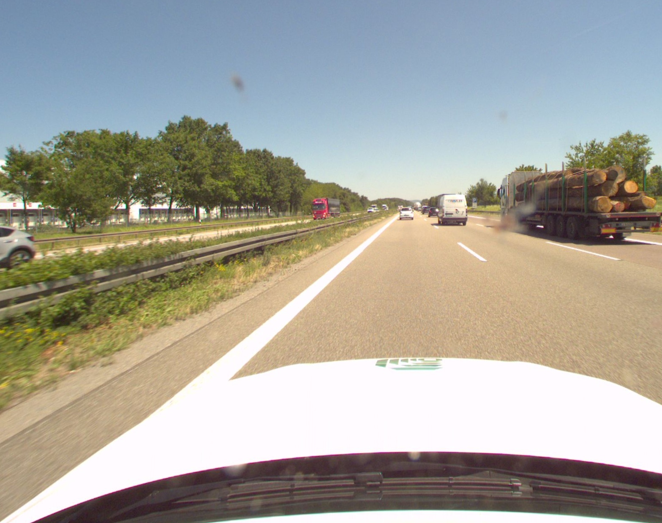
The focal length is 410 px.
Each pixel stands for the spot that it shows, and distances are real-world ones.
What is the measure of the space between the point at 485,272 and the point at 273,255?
5.92m

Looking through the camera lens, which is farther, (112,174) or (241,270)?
(112,174)

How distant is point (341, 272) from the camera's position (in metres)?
9.96

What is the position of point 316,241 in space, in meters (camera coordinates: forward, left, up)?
(16.72, 0.46, 0.80)

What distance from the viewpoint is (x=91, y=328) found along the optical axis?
6055 millimetres

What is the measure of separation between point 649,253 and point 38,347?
1428 cm

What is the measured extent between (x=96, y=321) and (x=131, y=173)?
2389 inches

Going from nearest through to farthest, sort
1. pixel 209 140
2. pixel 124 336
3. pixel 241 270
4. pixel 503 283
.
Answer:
1. pixel 124 336
2. pixel 503 283
3. pixel 241 270
4. pixel 209 140

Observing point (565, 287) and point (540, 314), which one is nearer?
point (540, 314)

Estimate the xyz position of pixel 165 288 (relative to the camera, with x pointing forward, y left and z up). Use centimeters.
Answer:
(765, 268, -40)

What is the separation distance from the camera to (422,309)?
19.8ft

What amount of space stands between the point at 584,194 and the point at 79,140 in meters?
73.1

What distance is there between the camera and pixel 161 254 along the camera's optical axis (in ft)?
25.0

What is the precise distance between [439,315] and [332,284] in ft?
10.5

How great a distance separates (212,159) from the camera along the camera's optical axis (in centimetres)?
8091

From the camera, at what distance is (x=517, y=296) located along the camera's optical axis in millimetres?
6526

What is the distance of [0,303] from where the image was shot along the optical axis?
5.13 metres

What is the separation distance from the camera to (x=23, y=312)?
5308 mm

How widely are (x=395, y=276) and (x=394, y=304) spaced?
2.61m

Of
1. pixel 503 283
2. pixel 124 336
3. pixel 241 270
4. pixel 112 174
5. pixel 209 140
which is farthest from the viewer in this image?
pixel 209 140

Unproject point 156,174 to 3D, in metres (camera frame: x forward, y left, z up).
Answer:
(62.48, 24.00, 12.54)

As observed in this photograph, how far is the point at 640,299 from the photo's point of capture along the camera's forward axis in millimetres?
5920

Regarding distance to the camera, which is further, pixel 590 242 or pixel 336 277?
pixel 590 242
